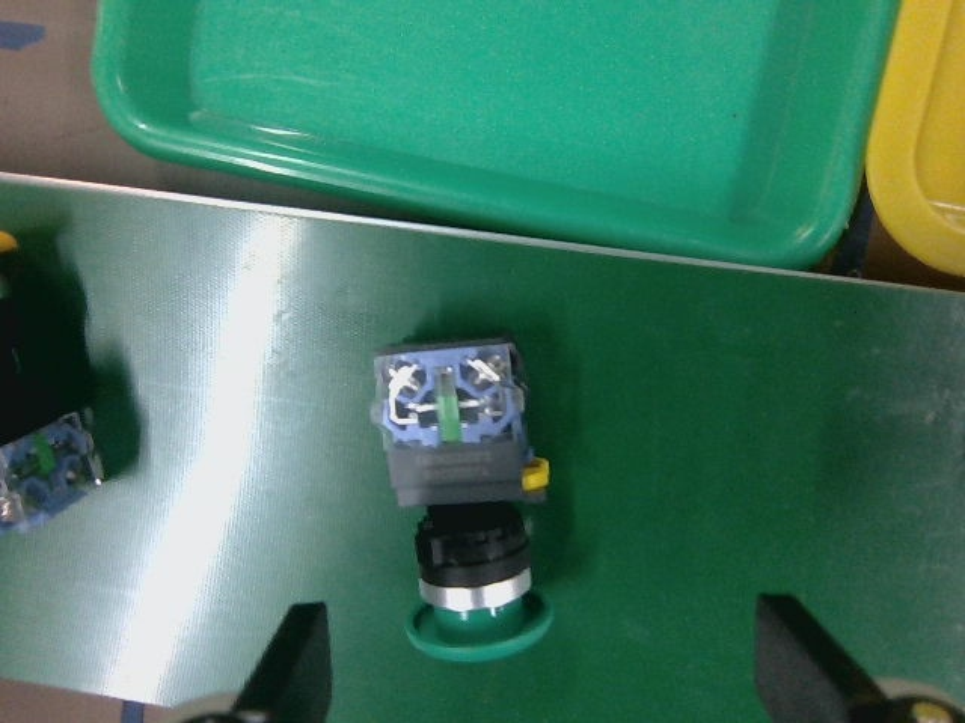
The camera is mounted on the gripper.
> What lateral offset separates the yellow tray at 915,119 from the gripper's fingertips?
11.9 cm right
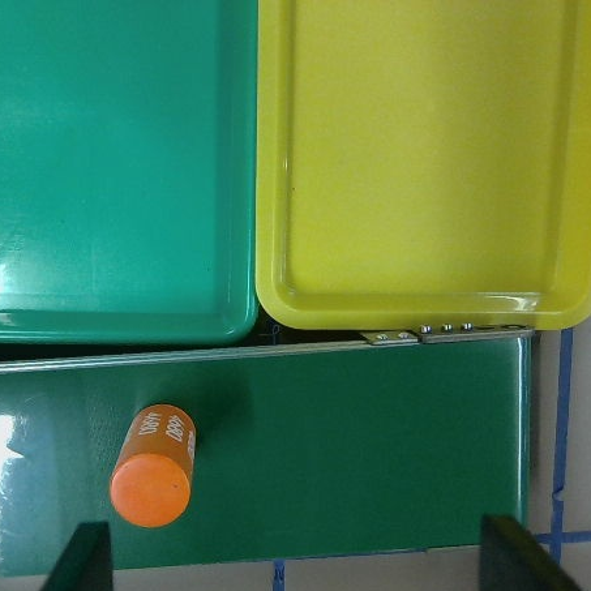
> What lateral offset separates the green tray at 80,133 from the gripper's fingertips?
13.6 cm left
